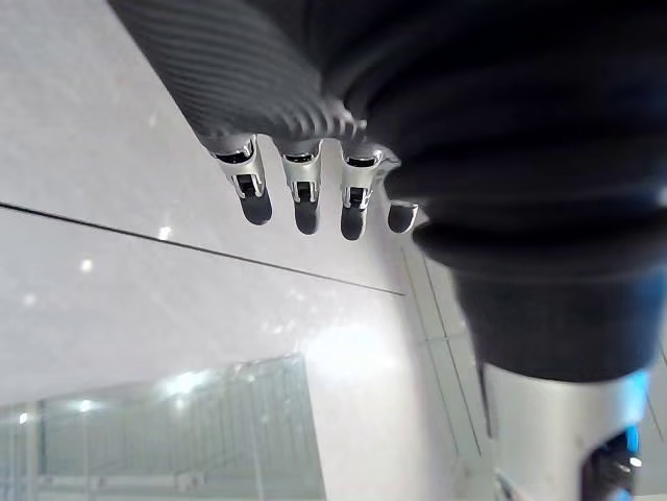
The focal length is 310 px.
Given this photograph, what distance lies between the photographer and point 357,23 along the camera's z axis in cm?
4.9

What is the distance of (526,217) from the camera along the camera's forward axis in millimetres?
53

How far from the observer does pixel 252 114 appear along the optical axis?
0.283ft

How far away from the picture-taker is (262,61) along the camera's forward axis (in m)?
0.067

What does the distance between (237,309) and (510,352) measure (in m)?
0.584

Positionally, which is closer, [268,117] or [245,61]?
[245,61]

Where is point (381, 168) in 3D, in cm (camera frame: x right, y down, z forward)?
(2.0, -4.6, 15.6)

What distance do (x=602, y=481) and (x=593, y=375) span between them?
0.053 meters

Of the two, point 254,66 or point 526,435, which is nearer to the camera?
point 254,66

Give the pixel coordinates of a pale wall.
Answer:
(126,314)

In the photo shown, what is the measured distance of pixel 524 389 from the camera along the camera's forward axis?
0.292 feet

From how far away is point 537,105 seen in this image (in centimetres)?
4.5

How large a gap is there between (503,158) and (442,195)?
0.042ft

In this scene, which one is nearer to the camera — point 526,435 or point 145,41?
point 145,41

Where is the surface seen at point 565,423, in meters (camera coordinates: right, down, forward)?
(0.061, 0.043, 0.086)

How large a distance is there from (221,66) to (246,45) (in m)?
0.011

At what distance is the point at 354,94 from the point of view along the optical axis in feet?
0.221

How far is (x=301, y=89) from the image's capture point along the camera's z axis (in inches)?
3.01
